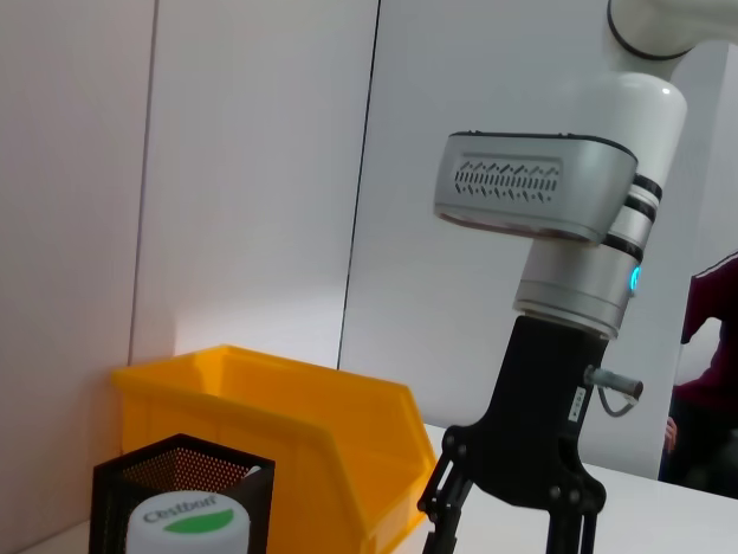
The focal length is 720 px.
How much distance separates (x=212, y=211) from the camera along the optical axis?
2.093ft

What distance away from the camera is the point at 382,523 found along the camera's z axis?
470mm

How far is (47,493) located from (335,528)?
0.207 metres

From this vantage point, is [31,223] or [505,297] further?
[505,297]

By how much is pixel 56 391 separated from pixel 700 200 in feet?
2.185

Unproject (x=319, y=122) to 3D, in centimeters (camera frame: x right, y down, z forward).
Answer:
(-5.4, -17.1, 80.1)

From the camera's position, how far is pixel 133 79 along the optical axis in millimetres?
527

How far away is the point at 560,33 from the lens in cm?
83.5

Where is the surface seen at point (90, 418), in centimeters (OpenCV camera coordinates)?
(-20.6, 10.5, 53.4)

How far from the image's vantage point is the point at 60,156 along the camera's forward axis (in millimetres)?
474

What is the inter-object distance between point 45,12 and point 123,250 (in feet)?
0.561

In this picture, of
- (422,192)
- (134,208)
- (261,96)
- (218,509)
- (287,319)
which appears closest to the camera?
(218,509)

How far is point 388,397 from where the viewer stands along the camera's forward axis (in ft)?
1.885

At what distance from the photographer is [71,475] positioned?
1.716 ft

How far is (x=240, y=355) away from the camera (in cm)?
62.8

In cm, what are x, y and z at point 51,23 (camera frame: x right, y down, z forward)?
(-19.8, -15.9, 45.4)

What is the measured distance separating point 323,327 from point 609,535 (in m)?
0.403

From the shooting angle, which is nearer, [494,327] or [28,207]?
[28,207]

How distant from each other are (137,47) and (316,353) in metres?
0.450

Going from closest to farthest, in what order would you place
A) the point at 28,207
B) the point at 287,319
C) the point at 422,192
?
the point at 28,207 < the point at 287,319 < the point at 422,192

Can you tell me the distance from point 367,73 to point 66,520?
61.1 centimetres

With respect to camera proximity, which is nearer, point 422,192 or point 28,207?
point 28,207

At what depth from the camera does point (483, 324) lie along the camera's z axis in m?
0.877
